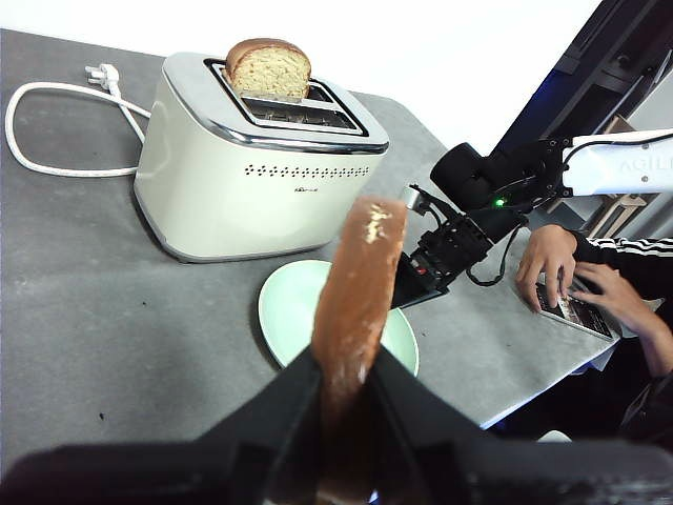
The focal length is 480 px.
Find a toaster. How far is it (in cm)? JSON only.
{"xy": [246, 176], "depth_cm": 45.3}
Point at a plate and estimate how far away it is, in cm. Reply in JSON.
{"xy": [290, 291], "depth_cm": 56.1}
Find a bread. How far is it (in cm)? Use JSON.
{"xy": [263, 65], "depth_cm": 49.9}
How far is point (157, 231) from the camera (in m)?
0.516
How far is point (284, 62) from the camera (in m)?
0.512
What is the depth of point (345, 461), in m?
0.108
